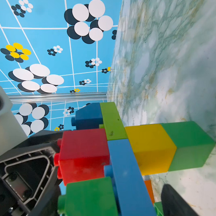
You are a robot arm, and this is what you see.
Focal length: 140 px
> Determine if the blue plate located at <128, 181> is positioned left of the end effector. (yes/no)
no
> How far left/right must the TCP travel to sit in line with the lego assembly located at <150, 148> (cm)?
3.4 centimeters right, more or less.
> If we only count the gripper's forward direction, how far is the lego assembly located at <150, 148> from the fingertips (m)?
Around 0.026 meters to go.
